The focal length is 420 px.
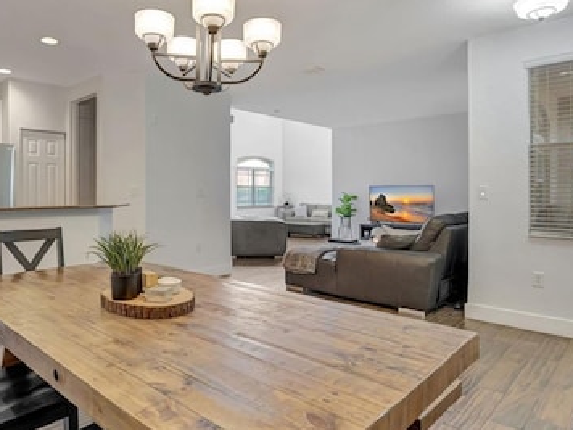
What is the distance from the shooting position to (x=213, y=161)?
5.39m

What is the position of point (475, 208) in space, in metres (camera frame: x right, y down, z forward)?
(1.66, -0.08, 4.11)

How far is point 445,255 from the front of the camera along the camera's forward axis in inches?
169

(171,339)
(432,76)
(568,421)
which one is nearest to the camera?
(171,339)

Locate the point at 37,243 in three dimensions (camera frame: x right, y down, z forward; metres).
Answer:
(-1.94, 0.23, 2.98)

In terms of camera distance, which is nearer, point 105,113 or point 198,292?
point 198,292

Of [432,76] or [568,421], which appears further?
[432,76]

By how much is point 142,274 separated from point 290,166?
10530mm

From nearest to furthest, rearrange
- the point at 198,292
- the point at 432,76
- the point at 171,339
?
the point at 171,339 < the point at 198,292 < the point at 432,76

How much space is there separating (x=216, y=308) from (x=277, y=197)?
34.2ft

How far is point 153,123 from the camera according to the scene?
15.1ft

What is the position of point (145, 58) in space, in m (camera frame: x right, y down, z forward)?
(-1.47, -1.62, 4.04)

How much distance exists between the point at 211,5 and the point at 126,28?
6.45ft

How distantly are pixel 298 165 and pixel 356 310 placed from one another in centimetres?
1041

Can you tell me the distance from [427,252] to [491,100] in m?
1.48

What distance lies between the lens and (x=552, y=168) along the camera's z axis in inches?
149

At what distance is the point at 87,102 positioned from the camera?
17.3 feet

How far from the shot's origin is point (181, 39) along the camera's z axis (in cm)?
227

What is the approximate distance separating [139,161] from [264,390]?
4130 millimetres

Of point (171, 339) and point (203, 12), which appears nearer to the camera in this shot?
point (171, 339)

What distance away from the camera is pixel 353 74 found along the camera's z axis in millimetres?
5099

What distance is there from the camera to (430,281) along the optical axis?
4078mm

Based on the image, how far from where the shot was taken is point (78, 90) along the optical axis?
4970mm
